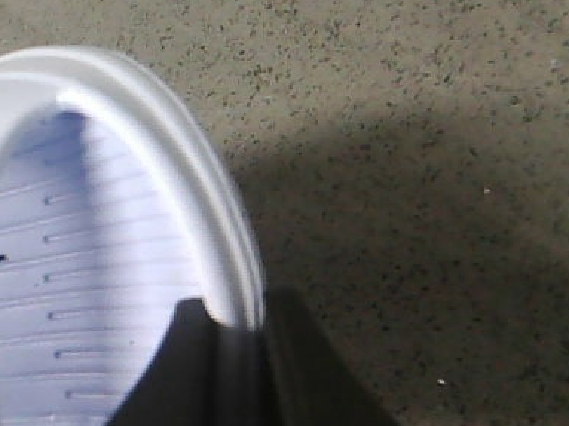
1. Judging by depth only, is point (431,405) nearer to the viewer than point (155,245)?
No
2. Find the real distance, not the image one, between point (431,405) and point (529,158). Roughly is fine. Spell it out.
Eight centimetres
3. farther from camera: point (519,116) than point (216,229)?
Yes
